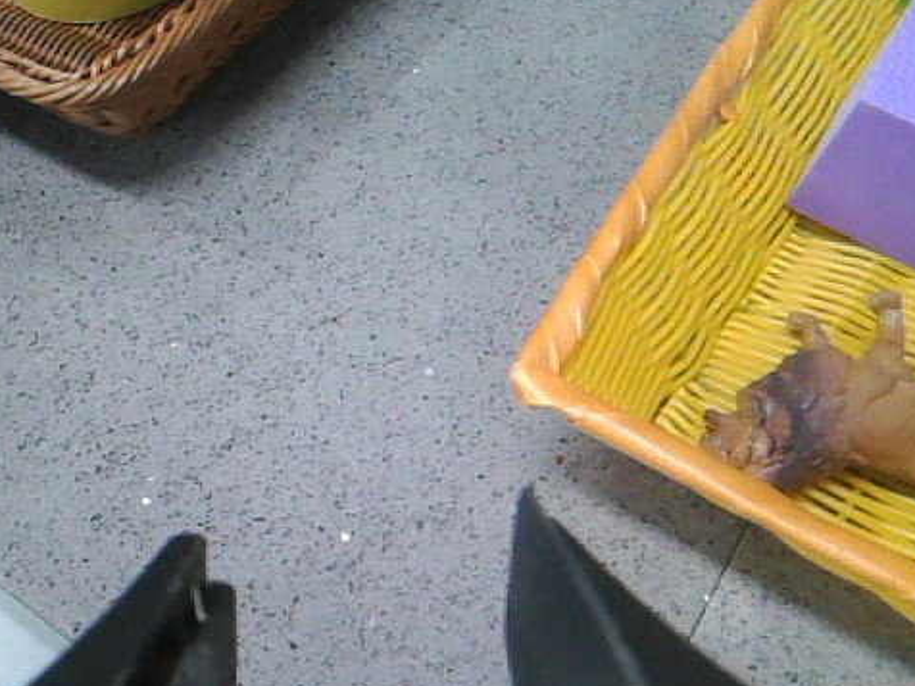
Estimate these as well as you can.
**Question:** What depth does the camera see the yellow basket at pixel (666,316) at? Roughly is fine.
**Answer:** 32 centimetres.

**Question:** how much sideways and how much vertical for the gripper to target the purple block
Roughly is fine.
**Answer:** Right 18 centimetres; up 1 centimetre.

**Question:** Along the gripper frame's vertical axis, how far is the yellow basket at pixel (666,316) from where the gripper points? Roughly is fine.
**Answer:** It's 3 centimetres down.

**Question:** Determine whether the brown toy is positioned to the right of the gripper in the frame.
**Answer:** Yes.

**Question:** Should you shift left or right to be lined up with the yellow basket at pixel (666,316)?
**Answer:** Right.

